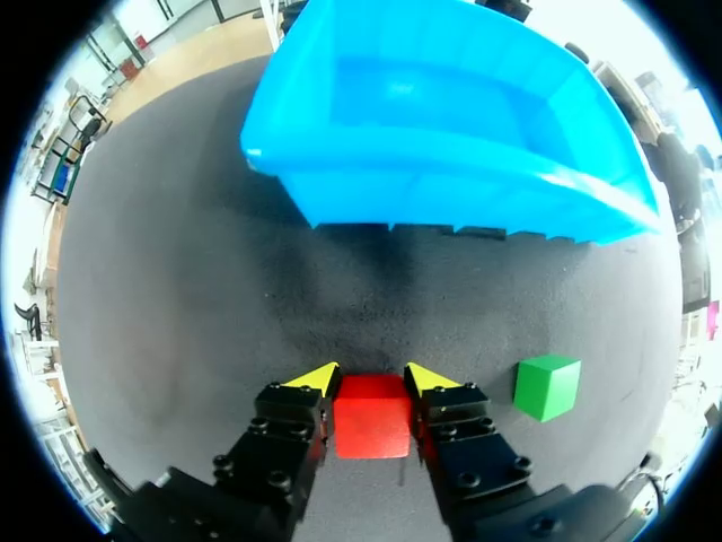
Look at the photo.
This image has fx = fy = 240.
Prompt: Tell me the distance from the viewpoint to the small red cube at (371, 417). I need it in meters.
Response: 0.079 meters.

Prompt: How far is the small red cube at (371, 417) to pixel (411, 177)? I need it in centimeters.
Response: Approximately 8.4 centimeters.

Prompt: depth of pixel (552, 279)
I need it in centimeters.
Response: Close to 11.9 centimeters.

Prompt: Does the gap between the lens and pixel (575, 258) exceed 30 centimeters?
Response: no

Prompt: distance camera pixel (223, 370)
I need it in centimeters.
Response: It's about 10.3 centimeters away.

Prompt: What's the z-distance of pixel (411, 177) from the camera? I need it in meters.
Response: Looks like 0.063 meters.

